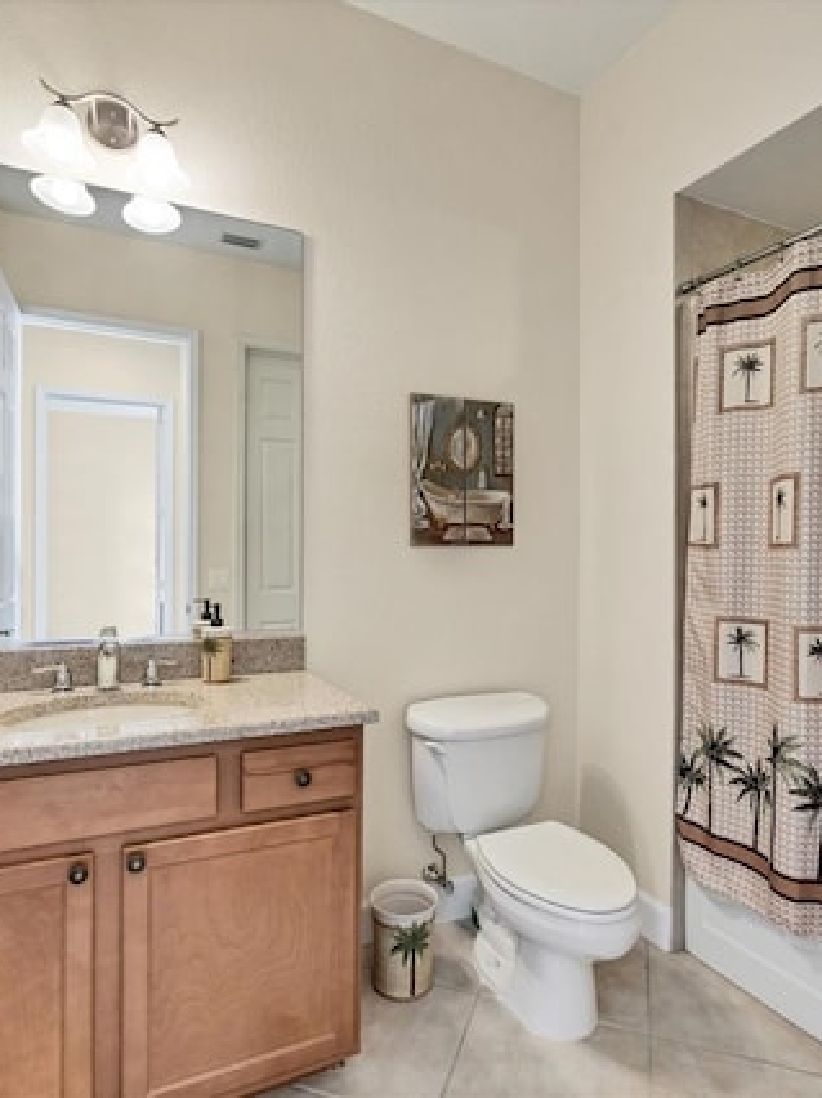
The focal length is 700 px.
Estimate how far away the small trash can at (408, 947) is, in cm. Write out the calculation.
Edges: (403, 878), (403, 1001)
Physical span ≈ 32.9 cm
Span in the image = 1001 - 878 = 123 px
Distance = focal length × physical span / span in the image = 700 × 32.9 / 123 = 187.2 cm
